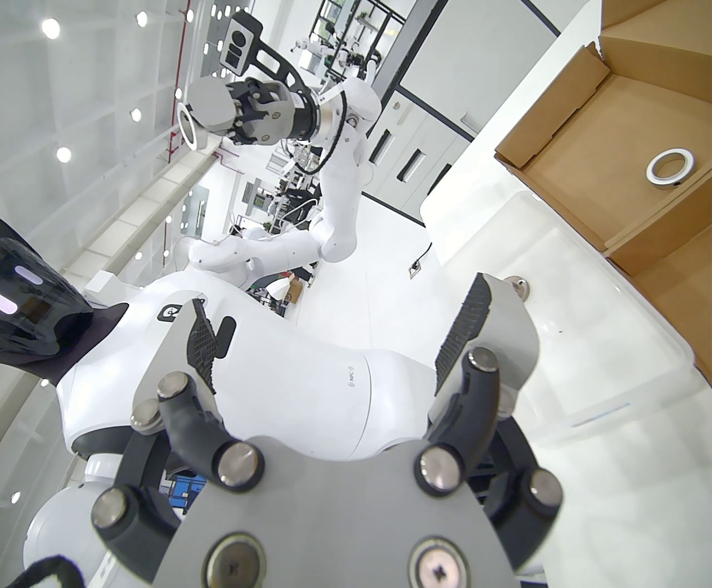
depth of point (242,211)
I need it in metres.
5.391 m
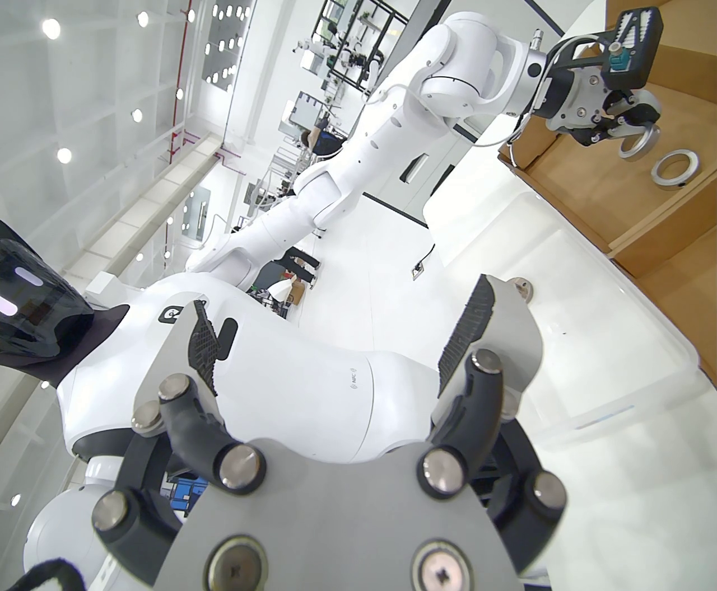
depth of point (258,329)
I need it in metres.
0.447 m
